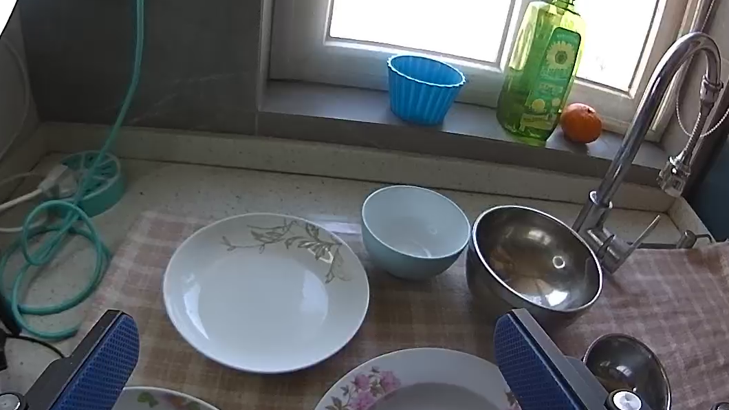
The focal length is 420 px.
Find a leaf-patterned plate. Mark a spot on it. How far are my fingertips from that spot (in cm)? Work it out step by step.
Where the fingertips would meet: pixel (317, 298), depth ≈ 13.1 cm
Leaf-patterned plate: pixel (265, 292), depth ≈ 38.6 cm
Ahead = object depth - fingertip depth = 38.6 - 13.1 = 25.5 cm
Right of the fingertips ≈ -4.9 cm
Down from the fingertips ≈ 6.2 cm
Total distance = sqrt(ahead^2 + right^2 + down^2) = sqrt(25.5^2 + (-4.9)^2 + 6.2^2) = 26.7 cm
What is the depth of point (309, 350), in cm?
32.8
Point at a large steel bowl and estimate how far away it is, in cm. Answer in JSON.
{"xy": [525, 261], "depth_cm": 38.9}
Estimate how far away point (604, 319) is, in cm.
38.2
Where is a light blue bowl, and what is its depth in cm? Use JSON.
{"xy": [422, 84], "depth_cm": 52.5}
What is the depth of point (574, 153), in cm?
57.8
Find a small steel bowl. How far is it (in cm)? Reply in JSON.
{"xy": [621, 360], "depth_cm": 29.8}
